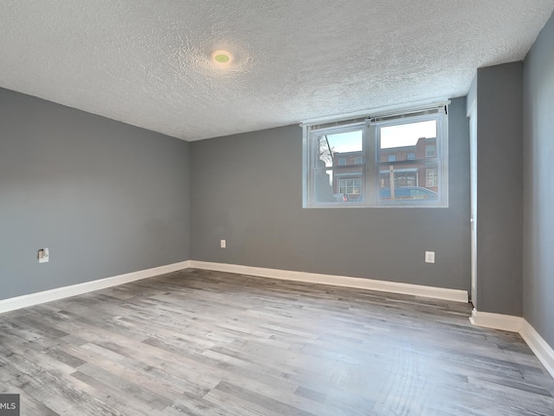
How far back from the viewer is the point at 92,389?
1452 millimetres

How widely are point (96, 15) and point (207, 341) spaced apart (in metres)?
2.31

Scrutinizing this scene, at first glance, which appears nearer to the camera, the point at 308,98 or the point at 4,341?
the point at 4,341

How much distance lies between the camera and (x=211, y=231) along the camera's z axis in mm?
4587

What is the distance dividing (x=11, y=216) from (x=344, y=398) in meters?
3.36

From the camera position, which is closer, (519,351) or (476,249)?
(519,351)

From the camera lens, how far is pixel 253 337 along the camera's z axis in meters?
2.13

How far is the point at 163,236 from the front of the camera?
4.27 metres

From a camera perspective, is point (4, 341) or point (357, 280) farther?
point (357, 280)

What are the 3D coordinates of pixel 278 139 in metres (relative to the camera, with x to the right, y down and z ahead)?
(0.02, -1.01, 4.08)

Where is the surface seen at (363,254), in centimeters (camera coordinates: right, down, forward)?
(109, 59, 354)

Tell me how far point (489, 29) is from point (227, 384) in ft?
9.14

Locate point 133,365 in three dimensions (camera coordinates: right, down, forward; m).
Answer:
(-0.91, 1.00, 1.70)

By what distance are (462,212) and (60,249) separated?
4.50m

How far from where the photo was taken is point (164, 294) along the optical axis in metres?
3.17

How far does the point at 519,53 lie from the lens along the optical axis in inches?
86.5

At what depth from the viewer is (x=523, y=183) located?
226cm

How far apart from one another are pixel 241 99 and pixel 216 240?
2397mm

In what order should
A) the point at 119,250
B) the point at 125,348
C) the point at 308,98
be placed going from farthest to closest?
the point at 119,250
the point at 308,98
the point at 125,348

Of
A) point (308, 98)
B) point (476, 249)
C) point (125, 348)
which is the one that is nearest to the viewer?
point (125, 348)

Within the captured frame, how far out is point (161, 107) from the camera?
3.16 metres

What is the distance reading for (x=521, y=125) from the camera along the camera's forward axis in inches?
89.6

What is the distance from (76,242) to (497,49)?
4.46m
